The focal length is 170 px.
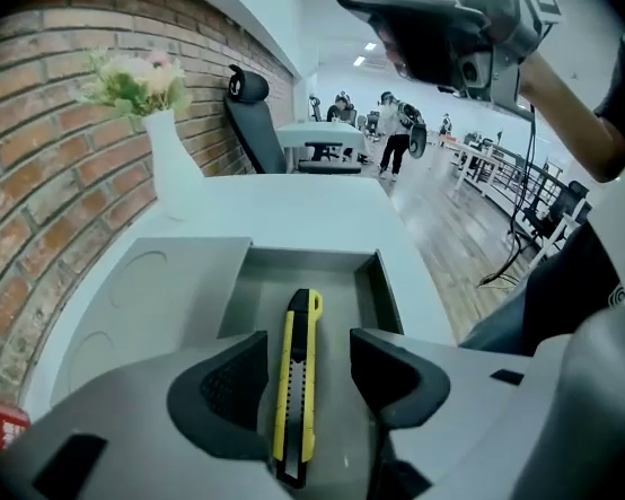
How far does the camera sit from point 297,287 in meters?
0.181

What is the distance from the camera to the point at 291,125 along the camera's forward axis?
1.467 meters

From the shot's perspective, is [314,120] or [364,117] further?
[364,117]

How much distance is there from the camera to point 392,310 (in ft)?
0.440

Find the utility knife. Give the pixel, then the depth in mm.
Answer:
[297, 385], 107 mm

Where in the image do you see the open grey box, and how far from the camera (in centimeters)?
(311, 259), 18.5 centimeters

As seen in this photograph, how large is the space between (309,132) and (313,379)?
1.501 metres

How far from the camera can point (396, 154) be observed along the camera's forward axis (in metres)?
2.404

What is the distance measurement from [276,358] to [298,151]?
266.9 centimetres

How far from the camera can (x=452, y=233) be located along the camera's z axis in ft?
4.915

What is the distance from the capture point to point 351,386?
0.116 meters

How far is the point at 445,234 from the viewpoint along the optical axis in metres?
1.478

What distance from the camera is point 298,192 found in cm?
35.4

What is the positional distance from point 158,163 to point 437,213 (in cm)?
232.9

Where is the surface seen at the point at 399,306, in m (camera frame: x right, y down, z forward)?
(0.073, 0.047, 0.130)

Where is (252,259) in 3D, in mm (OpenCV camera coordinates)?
(-68, 10, 186)

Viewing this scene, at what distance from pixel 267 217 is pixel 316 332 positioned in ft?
0.674

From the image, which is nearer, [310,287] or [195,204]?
[310,287]

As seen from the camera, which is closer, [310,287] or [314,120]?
[310,287]
